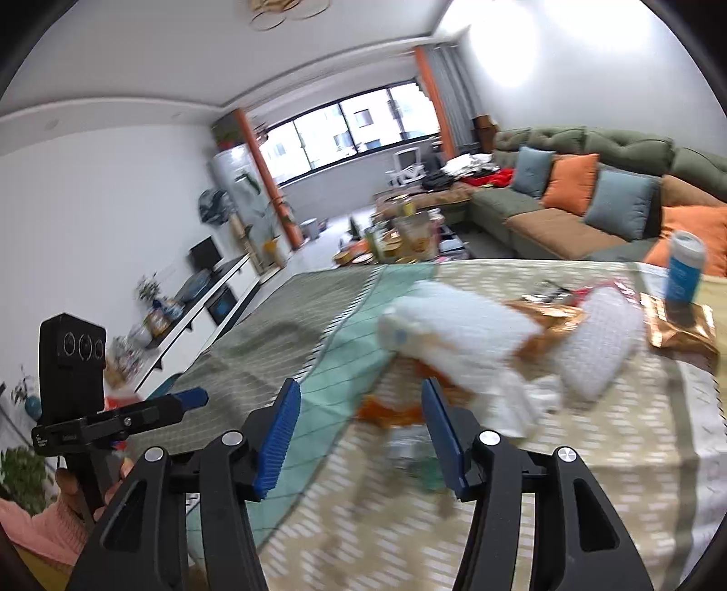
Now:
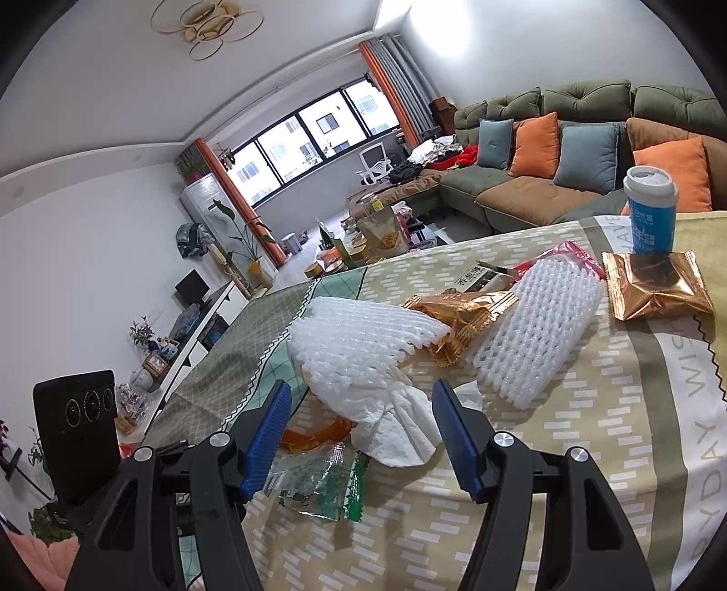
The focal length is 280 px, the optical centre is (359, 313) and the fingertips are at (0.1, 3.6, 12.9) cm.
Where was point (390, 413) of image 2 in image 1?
[500, 390]
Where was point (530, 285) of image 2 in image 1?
[594, 307]
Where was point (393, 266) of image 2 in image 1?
[465, 268]
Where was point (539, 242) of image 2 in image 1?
[593, 274]
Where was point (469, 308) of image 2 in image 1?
[553, 314]
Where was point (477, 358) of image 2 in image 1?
[557, 356]
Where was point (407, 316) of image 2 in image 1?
[507, 312]
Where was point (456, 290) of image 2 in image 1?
[530, 300]
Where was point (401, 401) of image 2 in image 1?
[507, 382]
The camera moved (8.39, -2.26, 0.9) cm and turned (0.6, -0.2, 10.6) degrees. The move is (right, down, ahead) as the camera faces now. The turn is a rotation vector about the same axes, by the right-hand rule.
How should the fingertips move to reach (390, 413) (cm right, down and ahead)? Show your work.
Same point in image 1: (500, 390)
Lens distortion: too large to triangulate
Depth ~ 15.3 cm
Right of the camera ~ 1.8 cm
Down from the camera ~ 5.7 cm
Offset = (right, down, depth) - fingertips = (1.8, 5.7, 15.3) - (0.1, 3.6, 12.9) = (1.7, 2.1, 2.4) cm
Between the fingers? no
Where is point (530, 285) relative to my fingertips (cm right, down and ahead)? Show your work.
Same point in image 1: (594, 307)
Lens distortion: too large to triangulate
Depth ~ 17.9 cm
Right of the camera ~ 12.7 cm
Down from the camera ~ -2.1 cm
Offset = (right, down, depth) - fingertips = (12.7, -2.1, 17.9) - (0.1, 3.6, 12.9) = (12.6, -5.7, 5.0) cm
Between the fingers? no
